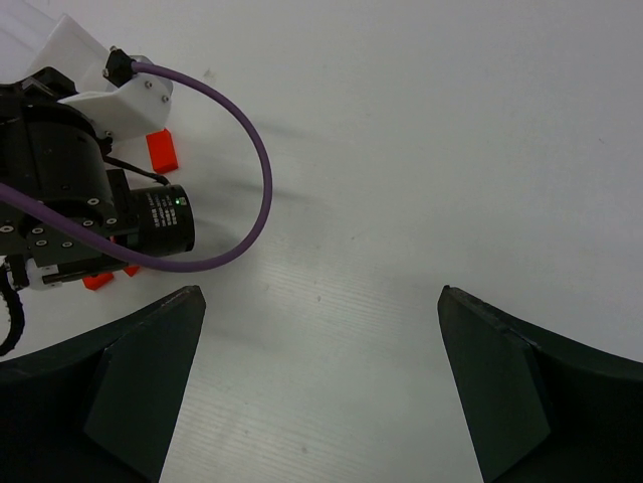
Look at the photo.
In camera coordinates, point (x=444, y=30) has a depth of 17.7in.
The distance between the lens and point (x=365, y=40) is 18.1in.
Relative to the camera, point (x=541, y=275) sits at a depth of 14.0in.
